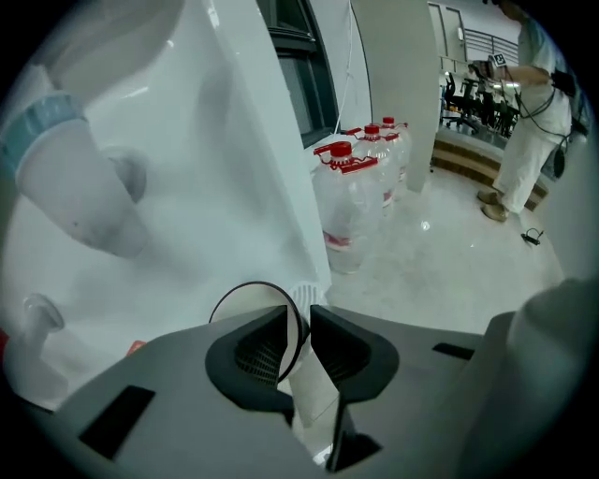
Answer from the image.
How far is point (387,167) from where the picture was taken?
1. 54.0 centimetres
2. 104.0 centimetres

1

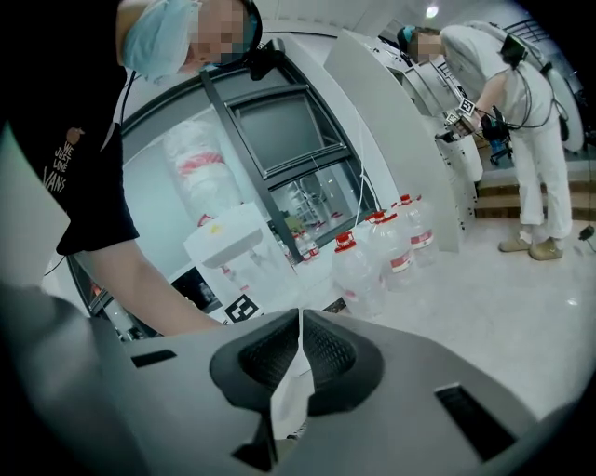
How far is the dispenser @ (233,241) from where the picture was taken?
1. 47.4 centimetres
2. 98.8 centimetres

1

